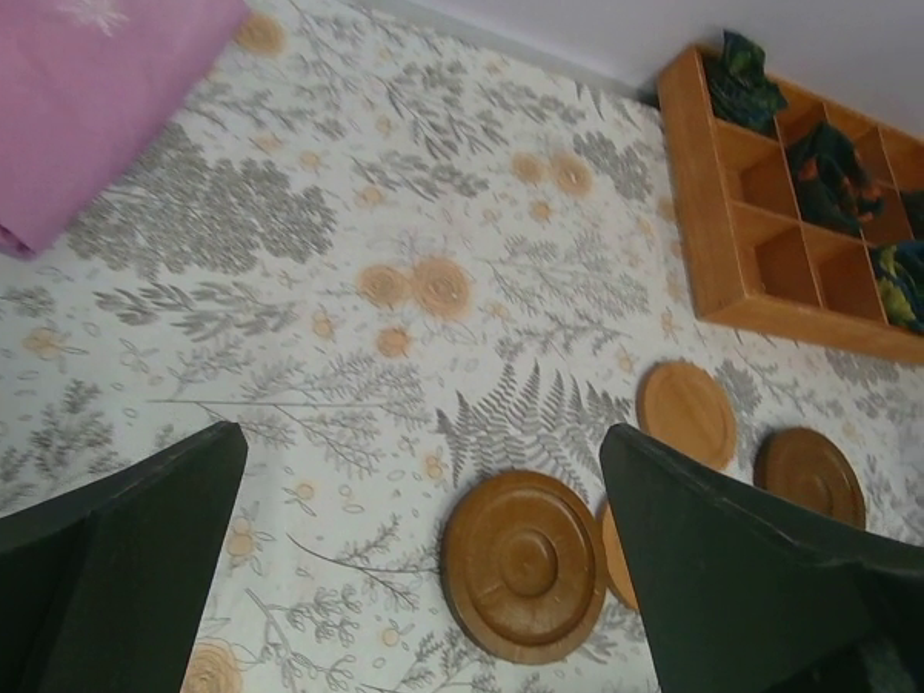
- The pink printed pouch at [65, 74], left or right of the fingertips, and how much? Measure in centimeters.
= left 18
- How much distance separates the camera from the pink printed pouch at [65, 74]? Measure in centimeters. Digits only.
= 30
